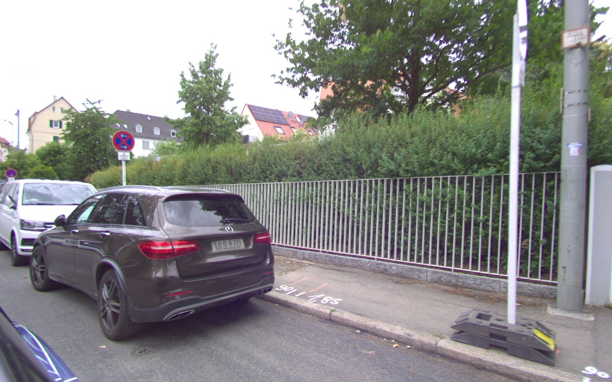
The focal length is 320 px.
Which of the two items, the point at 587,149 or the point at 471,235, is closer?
the point at 587,149

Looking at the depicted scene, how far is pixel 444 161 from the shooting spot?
5190 millimetres

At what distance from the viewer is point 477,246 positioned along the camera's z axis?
16.0 ft

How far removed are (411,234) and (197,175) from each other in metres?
6.52

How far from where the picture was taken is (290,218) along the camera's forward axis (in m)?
7.28

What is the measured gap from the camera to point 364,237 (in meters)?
6.68

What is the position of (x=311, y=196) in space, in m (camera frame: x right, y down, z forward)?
(0.11, 0.10, 6.92)

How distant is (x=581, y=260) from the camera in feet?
14.9

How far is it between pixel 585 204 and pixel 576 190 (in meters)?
0.73

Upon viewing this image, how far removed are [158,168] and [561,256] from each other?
1171cm

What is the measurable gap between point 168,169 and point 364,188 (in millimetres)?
7920

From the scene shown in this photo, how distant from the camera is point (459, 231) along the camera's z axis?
17.1ft

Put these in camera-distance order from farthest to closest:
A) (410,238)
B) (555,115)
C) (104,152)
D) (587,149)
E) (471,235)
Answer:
(104,152), (410,238), (471,235), (555,115), (587,149)

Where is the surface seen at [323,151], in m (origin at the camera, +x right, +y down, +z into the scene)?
(0.37, -0.83, 7.00)

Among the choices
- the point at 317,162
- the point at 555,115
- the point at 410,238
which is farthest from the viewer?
the point at 317,162

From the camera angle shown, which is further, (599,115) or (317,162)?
(317,162)

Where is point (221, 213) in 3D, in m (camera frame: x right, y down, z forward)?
(-1.21, 0.31, 4.64)

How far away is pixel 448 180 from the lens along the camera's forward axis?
5.24 m

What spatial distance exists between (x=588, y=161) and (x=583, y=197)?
40 centimetres

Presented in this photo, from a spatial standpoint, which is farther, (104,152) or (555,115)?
(104,152)

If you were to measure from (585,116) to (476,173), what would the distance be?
1.49m

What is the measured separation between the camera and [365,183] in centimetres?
610

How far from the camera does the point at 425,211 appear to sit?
5531mm
